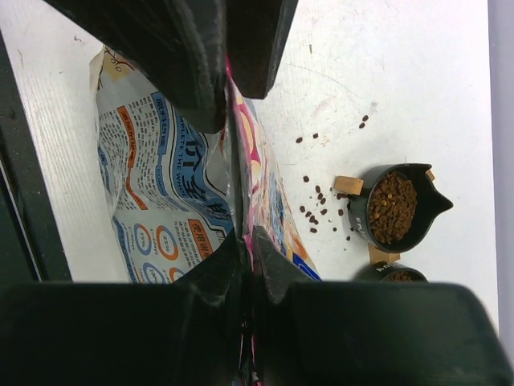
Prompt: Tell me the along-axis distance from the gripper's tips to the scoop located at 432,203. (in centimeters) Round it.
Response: 20 centimeters.

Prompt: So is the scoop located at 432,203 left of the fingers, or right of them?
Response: Right.

